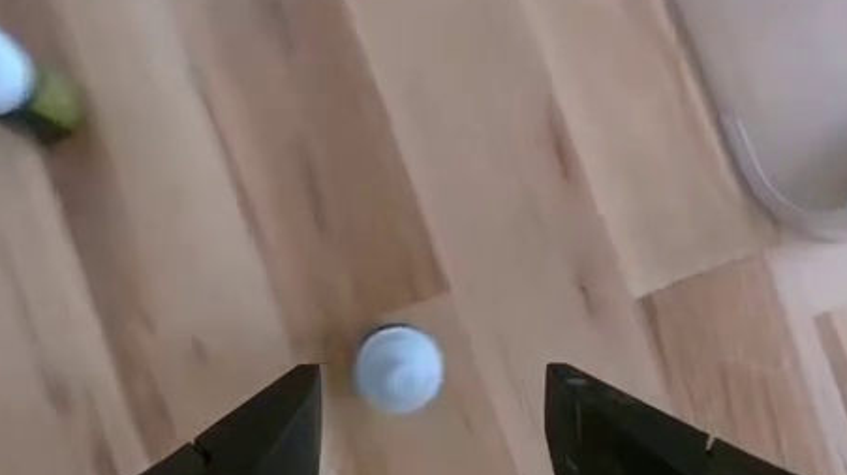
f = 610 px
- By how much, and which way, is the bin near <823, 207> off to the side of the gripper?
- right 0.11 m
